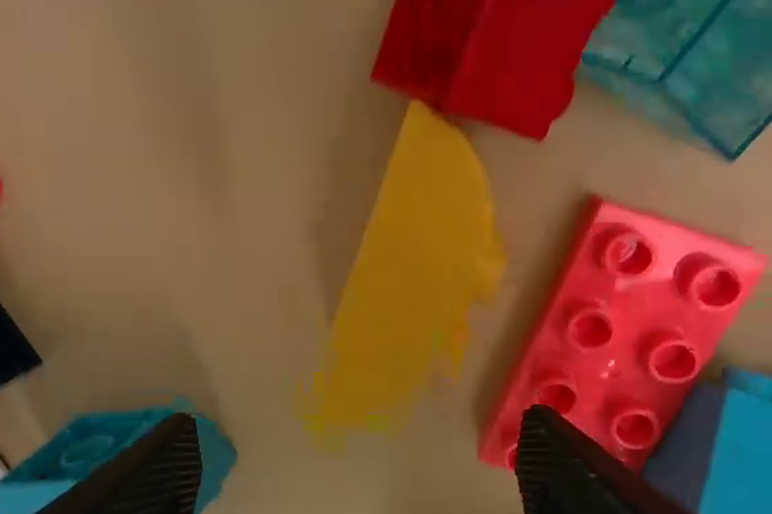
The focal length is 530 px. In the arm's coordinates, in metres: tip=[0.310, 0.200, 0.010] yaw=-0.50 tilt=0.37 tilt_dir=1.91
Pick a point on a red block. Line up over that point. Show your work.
Red block: at (650, 293)
Spot straight below the gripper: (399, 361)
Gap right in the picture: about 0.051 m
Gap up in the picture: about 0.023 m
Picture right, in the arm's axes = (cos(yaw), sin(yaw)) = (cos(-0.50), sin(-0.50)) = (0.878, -0.479)
Picture up, in the arm's axes = (-sin(yaw), cos(yaw)) = (0.479, 0.878)
Move = gap right * picture right + gap up * picture up = 0.051 * (0.878, -0.479) + 0.023 * (0.479, 0.878) = (0.056, -0.004) m
Target = tip + move = (0.310, 0.200) + (0.056, -0.004) = (0.366, 0.196) m
Length of the move = sqrt(0.056^2 + (-0.004)^2) = 0.056 m
Lined up already (within 0.02 m)? 0.056 >= 0.02, so no
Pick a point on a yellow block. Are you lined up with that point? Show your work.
Yellow block: at (430, 256)
Spot straight below the gripper: (399, 361)
Gap right in the picture: about 0.010 m
Gap up in the picture: about 0.032 m
Picture right, in the arm's axes = (cos(yaw), sin(yaw)) = (cos(-0.50), sin(-0.50)) = (0.878, -0.479)
Picture up, in the arm's axes = (-sin(yaw), cos(yaw)) = (0.479, 0.878)
Move = gap right * picture right + gap up * picture up = 0.010 * (0.878, -0.479) + 0.032 * (0.479, 0.878) = (0.024, 0.023) m
Target = tip + move = (0.310, 0.200) + (0.024, 0.023) = (0.334, 0.223) m
Length of the move = sqrt(0.024^2 + 0.023^2) = 0.033 m
Lined up (within 0.02 m)? 0.033 >= 0.02, so no
